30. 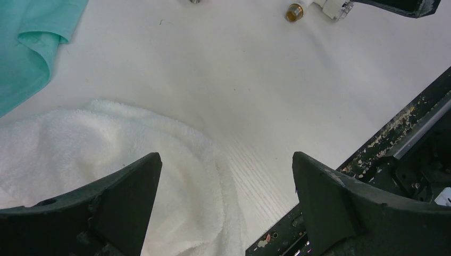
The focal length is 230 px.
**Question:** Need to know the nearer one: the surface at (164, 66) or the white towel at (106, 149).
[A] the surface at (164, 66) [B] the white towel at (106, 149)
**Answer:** B

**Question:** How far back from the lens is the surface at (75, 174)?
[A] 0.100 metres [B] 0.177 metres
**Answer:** B

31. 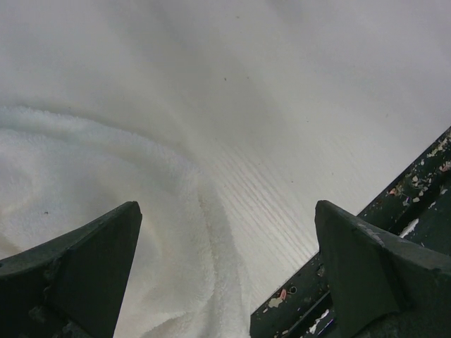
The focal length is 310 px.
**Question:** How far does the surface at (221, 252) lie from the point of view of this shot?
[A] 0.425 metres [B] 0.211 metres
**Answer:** B

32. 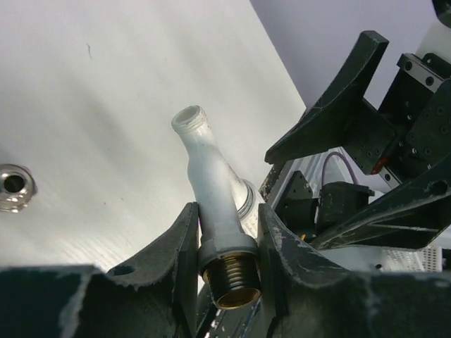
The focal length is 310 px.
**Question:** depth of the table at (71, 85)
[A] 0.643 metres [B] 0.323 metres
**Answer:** B

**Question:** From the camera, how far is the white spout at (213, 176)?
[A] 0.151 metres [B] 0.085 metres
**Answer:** A

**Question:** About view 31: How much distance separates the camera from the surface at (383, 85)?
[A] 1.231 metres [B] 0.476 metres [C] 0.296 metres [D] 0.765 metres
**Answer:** C

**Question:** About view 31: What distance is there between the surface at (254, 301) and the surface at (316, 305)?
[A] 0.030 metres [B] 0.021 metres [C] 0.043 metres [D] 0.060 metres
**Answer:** D

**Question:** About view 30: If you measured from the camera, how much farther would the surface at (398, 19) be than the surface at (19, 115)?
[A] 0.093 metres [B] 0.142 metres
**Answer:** B

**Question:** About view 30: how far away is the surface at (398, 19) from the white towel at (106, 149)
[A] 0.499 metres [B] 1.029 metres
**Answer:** A

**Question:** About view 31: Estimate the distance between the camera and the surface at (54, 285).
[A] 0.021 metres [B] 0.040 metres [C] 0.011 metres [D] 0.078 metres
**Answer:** D

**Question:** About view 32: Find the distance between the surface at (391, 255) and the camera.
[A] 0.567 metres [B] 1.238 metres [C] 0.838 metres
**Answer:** C

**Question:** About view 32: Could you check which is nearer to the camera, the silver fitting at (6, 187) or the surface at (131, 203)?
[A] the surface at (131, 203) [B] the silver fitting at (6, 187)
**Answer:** B

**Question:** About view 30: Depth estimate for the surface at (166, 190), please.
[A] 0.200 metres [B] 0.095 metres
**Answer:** A

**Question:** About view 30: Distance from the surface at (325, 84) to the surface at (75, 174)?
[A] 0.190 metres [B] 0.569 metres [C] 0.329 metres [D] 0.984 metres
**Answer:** C

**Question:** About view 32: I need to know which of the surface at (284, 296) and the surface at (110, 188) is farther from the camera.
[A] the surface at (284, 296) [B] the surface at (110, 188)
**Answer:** B

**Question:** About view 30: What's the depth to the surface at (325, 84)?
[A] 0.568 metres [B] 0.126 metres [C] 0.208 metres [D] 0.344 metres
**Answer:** D

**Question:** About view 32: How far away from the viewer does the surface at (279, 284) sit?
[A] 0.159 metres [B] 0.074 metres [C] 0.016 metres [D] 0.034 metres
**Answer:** B

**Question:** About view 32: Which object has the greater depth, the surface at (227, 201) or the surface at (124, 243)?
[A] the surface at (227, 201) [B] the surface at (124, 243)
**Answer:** B

